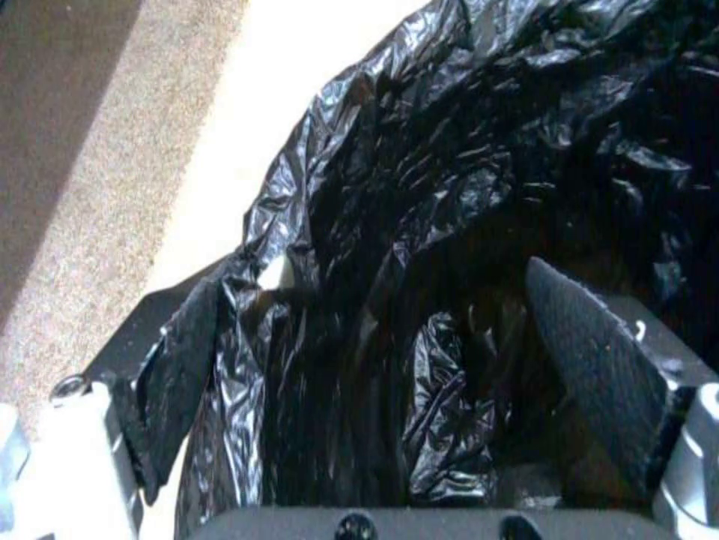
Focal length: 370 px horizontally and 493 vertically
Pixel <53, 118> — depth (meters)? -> 0.459 meters.
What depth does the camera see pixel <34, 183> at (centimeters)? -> 44.1 centimeters.
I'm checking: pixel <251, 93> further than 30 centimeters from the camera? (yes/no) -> Yes.
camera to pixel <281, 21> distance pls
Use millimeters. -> 468 millimeters.
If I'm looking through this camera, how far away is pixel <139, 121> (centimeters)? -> 45.0 centimeters.
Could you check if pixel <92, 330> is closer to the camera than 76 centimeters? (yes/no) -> Yes.
